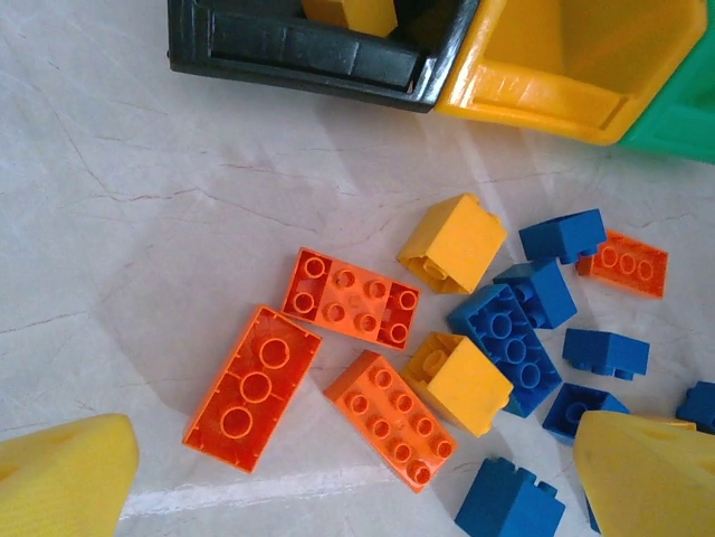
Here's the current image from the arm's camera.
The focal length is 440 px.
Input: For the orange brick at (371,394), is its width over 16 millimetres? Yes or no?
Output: yes
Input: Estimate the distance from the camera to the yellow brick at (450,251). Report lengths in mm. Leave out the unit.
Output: 209
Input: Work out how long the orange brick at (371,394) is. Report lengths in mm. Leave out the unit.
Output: 65
